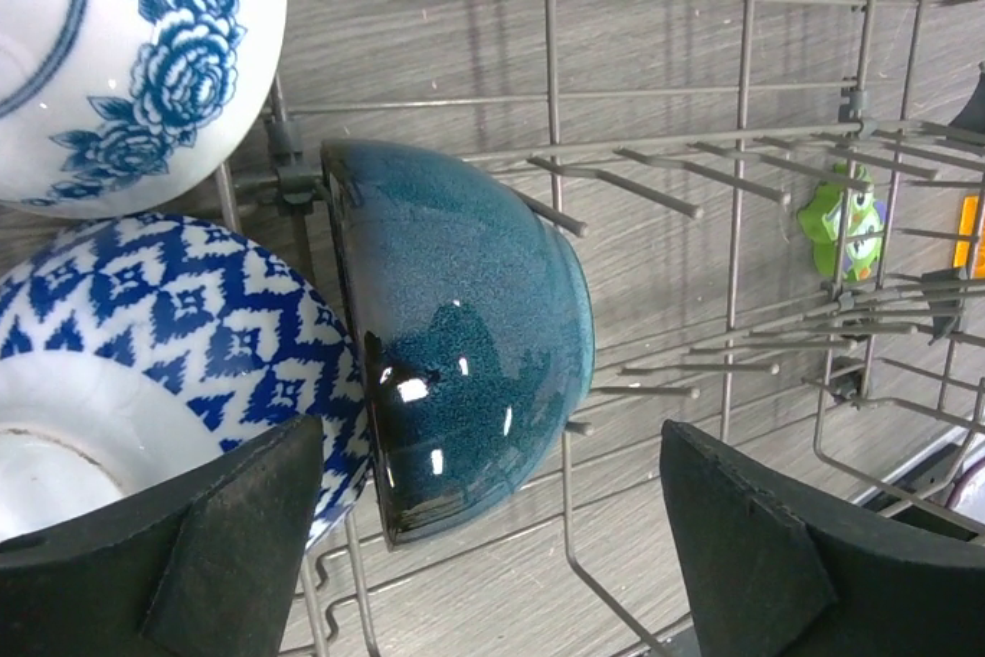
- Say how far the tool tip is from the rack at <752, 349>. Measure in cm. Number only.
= 25.8
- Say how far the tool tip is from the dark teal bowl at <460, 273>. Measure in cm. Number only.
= 3.7
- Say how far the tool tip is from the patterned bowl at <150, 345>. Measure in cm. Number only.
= 7.7
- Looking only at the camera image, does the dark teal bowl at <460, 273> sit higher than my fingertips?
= yes
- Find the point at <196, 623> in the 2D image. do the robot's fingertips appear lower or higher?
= higher
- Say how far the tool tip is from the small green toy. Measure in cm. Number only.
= 32.2
